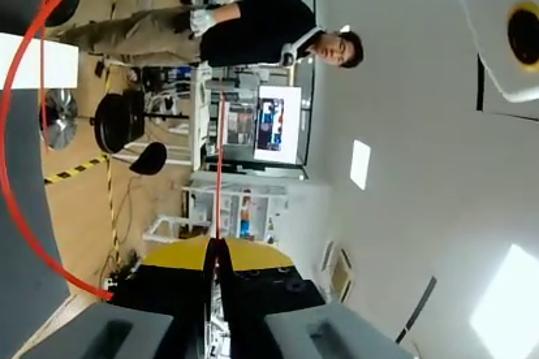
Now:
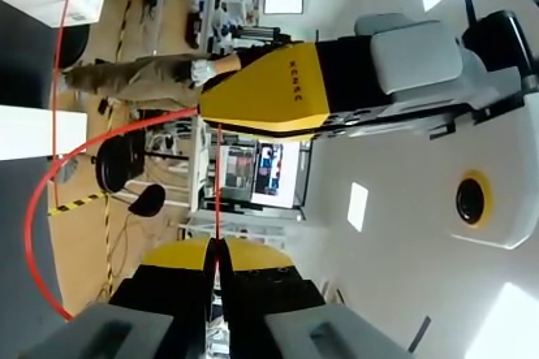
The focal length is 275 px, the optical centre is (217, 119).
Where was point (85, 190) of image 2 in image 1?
[85, 154]
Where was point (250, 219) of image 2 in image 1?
[253, 179]
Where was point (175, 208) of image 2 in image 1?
[177, 169]
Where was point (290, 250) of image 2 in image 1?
[294, 211]
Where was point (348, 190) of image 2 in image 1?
[350, 148]
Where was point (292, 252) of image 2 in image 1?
[295, 212]
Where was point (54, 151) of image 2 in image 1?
[41, 84]
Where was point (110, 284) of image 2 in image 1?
[116, 250]
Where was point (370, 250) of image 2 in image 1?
[374, 208]
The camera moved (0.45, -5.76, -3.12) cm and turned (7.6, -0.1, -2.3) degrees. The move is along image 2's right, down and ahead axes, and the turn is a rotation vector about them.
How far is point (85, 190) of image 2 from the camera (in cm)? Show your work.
Same point in image 1: (85, 154)
Lens distortion: too large to triangulate
Depth ≈ 174.9 cm
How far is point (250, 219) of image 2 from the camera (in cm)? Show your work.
Same point in image 1: (253, 179)
Lens distortion: small
Without the rotation = (253, 179) rotated by (-7.6, 0.1, 2.3) degrees = (252, 220)
Disparity in x = 252 − 250 = 2 px, too small to triangulate
Depth ≈ 471.5 cm
